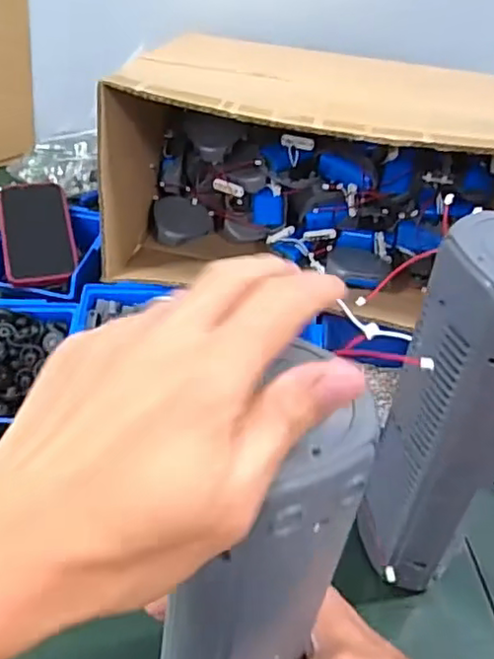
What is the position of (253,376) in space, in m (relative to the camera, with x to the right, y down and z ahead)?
(0.002, 0.015, 0.218)

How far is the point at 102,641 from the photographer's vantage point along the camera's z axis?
477mm

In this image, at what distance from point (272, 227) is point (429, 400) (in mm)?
419

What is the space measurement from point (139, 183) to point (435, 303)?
0.461 metres

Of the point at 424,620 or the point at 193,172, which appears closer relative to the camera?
the point at 424,620

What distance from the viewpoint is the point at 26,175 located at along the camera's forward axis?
35.37 inches

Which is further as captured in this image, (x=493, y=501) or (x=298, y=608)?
(x=493, y=501)

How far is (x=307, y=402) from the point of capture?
8.79 inches

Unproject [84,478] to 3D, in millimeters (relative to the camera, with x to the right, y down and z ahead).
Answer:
(-50, 45, 203)

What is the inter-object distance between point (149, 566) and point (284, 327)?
0.088m

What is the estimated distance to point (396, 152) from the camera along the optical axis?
0.723 m

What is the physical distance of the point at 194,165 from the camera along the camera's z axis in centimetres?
80.8

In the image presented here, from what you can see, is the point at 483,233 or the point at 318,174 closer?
the point at 483,233

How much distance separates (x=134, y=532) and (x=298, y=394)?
0.223 ft

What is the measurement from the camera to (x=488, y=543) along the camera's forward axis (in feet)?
1.843

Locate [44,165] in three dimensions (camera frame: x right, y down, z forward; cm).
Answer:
(-29.3, -23.9, 90.2)

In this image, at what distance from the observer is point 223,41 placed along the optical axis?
66.6cm

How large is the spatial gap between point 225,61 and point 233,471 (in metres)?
0.542

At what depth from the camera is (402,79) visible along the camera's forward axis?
66.0 cm

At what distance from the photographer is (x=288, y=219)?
0.795 meters

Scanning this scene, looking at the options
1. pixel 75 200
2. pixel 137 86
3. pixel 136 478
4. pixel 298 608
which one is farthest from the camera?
pixel 75 200

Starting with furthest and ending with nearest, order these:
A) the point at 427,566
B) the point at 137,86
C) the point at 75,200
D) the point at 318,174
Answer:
the point at 75,200 → the point at 318,174 → the point at 137,86 → the point at 427,566

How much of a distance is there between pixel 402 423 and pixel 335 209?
0.378m
